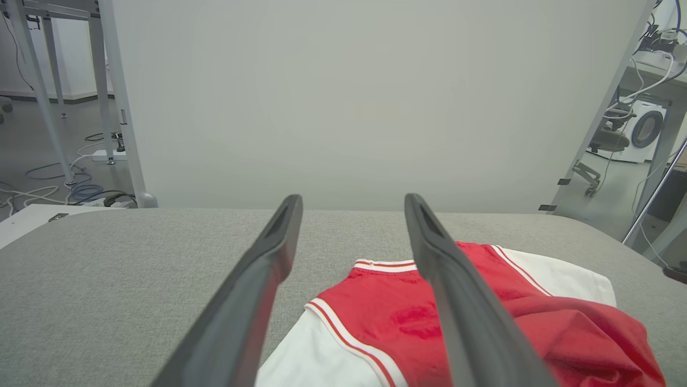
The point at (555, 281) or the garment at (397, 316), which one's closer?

The garment at (397, 316) is closer to the camera.

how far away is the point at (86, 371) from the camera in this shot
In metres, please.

Depth: 0.193 metres.

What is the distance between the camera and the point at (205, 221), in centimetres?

I'd say 39.9 centimetres.

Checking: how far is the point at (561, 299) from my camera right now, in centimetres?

It's roughly 26.2 centimetres from the lens.

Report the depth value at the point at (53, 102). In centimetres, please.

That's 217.3 centimetres.

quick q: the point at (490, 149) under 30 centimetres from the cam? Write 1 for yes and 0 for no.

0

